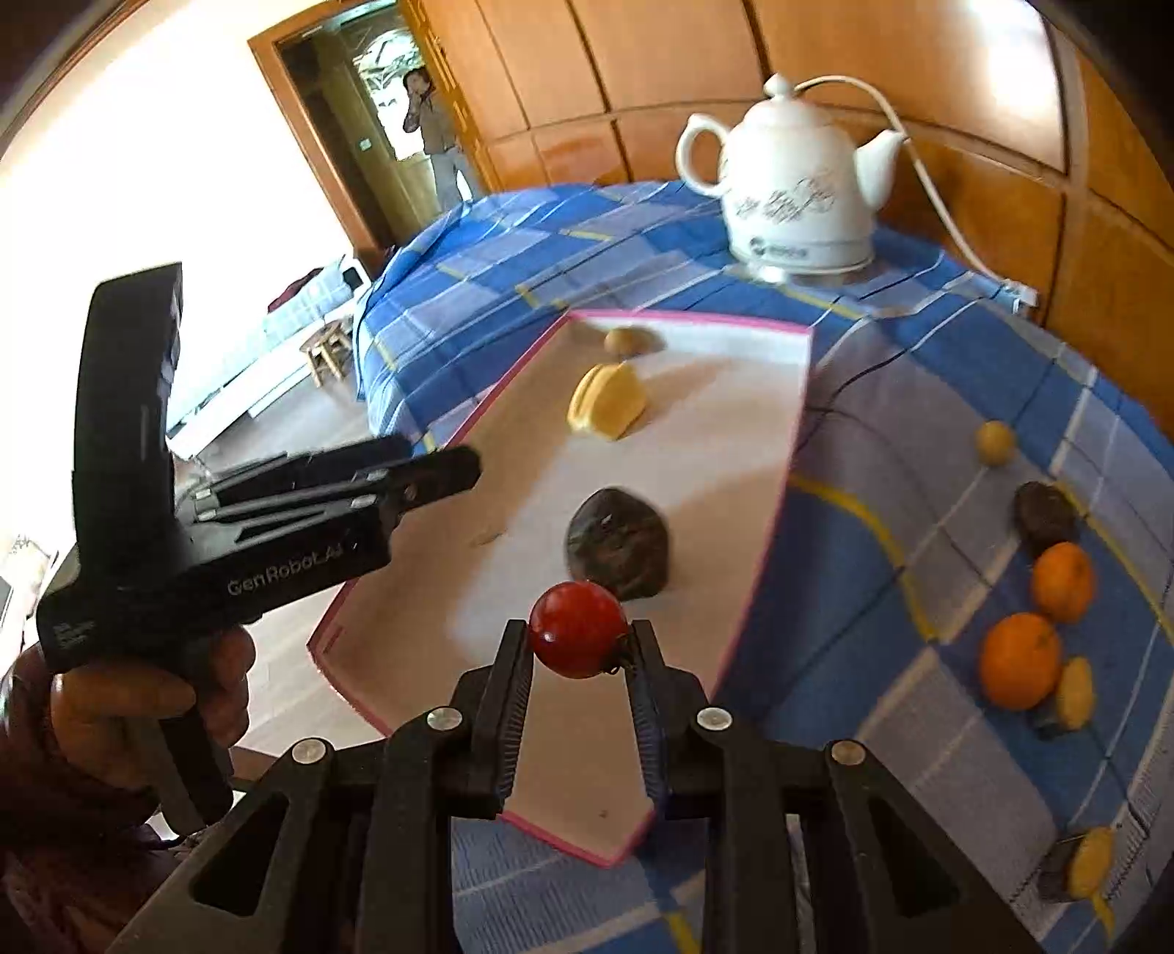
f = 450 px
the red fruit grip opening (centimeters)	2.4
